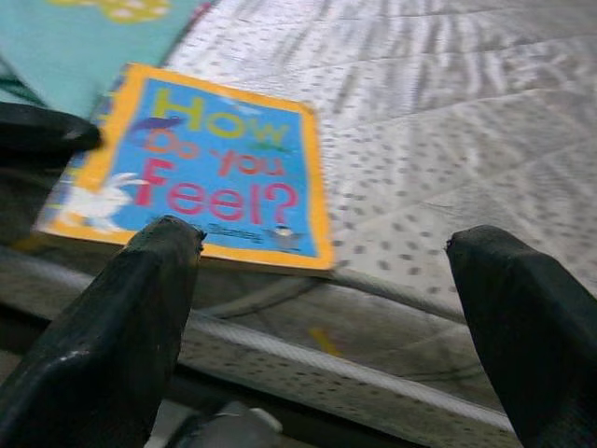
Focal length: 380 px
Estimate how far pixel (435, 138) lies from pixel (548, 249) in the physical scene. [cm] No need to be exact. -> 14 centimeters
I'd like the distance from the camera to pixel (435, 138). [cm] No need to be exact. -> 37 centimeters
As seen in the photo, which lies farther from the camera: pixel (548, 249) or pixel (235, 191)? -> pixel (548, 249)
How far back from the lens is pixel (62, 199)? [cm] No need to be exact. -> 21 centimeters
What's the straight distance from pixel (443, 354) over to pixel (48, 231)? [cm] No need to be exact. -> 25 centimeters
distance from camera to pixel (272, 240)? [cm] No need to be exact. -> 24 centimeters
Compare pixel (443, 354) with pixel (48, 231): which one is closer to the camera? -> pixel (48, 231)
